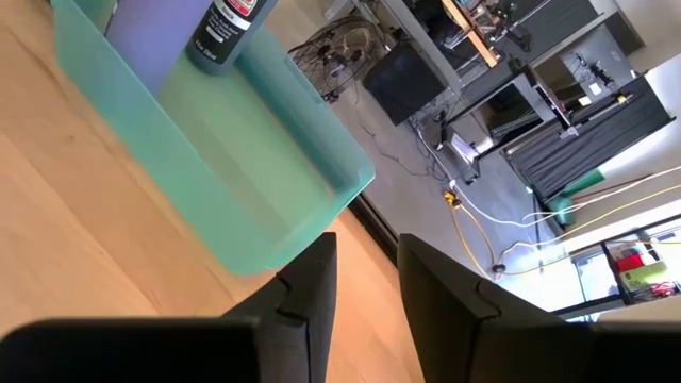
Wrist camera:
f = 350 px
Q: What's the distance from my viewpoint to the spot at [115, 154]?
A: 0.26 m
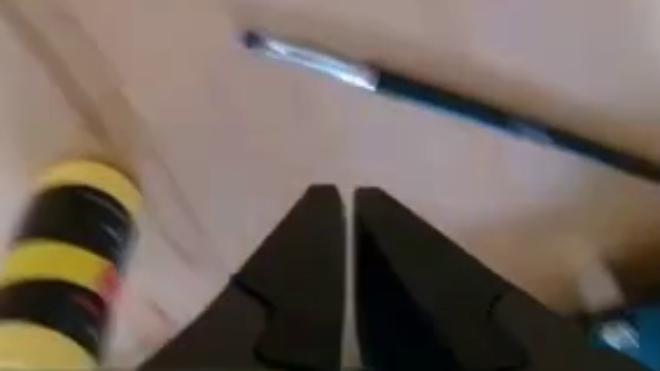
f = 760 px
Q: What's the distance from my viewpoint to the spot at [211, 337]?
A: 0.07 m
